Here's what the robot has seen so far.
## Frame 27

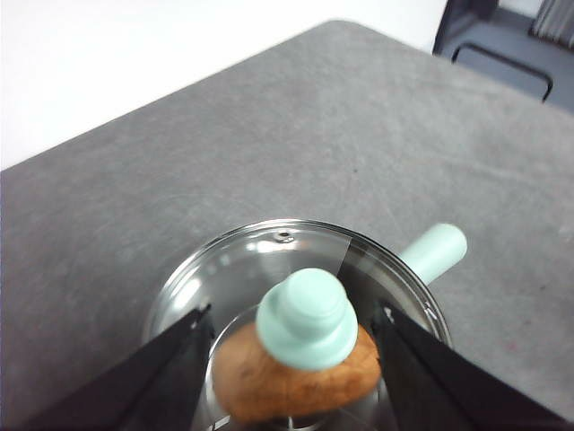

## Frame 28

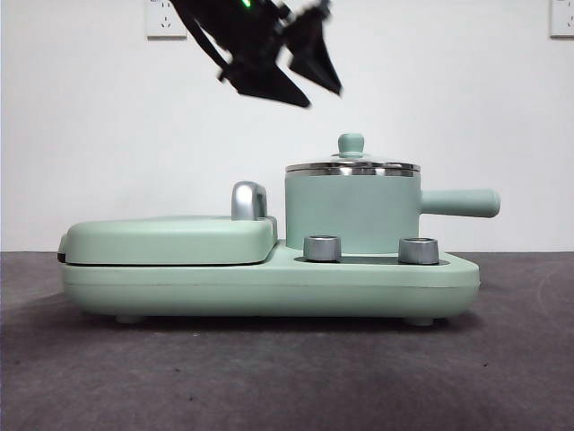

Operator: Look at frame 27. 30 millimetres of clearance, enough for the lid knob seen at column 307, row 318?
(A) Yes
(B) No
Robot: (B)
